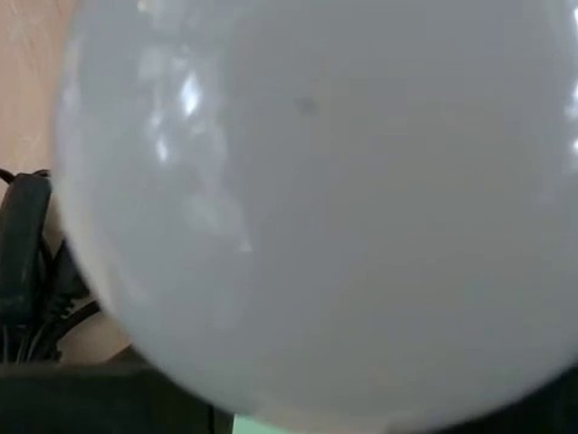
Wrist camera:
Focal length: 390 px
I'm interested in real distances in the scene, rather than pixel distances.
The distance from point 30,204 to point 0,183 is 1.4in.
From the viewpoint of this photo, point 0,183 is 6.8in away.
The camera is separated from point 328,217 by 2.0in.
